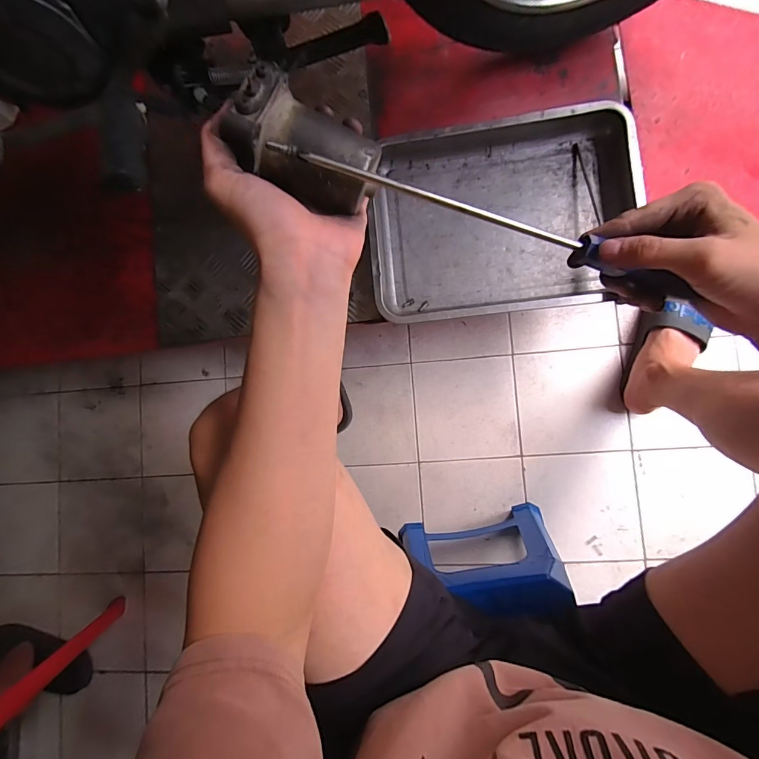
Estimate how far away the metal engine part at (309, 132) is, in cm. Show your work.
Endpoints: (236, 91), (371, 196)
Real size ≈ 11.2 cm
Size in pixels = sqrt((371 - 236)^2 + (196 - 91)^2) = 171 px
Focal length ≈ 400 px
Depth = focal length * real size / size in pixels = 400 * 11.2 / 171 = 26.2 cm
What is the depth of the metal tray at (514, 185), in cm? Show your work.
Endpoints: (370, 202), (645, 200)
Real size ≈ 41.9 cm
Size in pixels = sqrt((645 - 370)^2 + (202 - 200)^2) = 275 px
Depth = focal length * real size / size in pixels = 400 * 41.9 / 275 = 60.9 cm
